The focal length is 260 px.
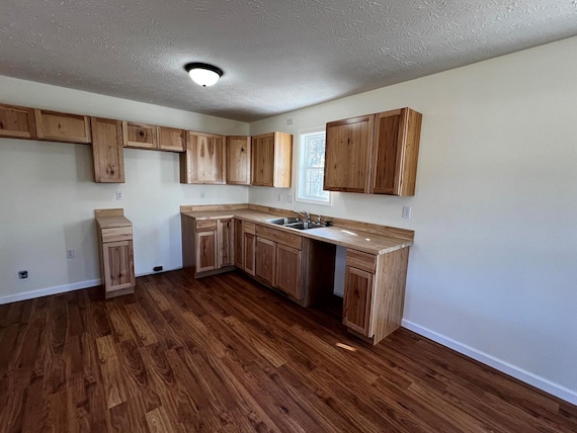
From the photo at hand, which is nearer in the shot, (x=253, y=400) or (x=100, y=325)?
(x=253, y=400)

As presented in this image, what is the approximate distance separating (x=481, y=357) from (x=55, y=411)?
3.13 meters

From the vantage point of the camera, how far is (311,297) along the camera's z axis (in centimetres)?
308

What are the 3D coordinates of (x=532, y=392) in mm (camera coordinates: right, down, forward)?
(1787, 1282, 1868)

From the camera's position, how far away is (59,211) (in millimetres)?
3167

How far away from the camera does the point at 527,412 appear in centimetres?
170

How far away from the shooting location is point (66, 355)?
2142 millimetres

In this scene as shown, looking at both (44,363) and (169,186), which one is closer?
(44,363)

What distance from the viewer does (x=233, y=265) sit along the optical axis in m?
4.08

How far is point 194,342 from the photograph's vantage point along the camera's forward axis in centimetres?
235

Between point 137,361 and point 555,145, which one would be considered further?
point 137,361

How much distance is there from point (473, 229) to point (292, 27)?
210 cm

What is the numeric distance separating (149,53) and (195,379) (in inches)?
101

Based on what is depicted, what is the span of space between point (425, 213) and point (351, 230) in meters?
0.83

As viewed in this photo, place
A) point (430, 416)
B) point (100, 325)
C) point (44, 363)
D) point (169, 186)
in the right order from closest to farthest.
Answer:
point (430, 416), point (44, 363), point (100, 325), point (169, 186)

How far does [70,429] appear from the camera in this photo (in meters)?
1.53

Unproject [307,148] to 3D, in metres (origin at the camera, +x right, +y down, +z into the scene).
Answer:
(0.27, -0.98, 3.72)

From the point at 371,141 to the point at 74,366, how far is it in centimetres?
313

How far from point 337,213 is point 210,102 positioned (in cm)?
223

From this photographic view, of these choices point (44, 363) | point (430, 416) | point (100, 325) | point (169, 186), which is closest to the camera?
point (430, 416)

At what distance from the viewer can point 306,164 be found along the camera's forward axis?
3748mm

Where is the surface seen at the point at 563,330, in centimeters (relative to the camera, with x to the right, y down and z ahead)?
(194, 80, 180)

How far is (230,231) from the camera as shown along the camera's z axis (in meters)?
3.92
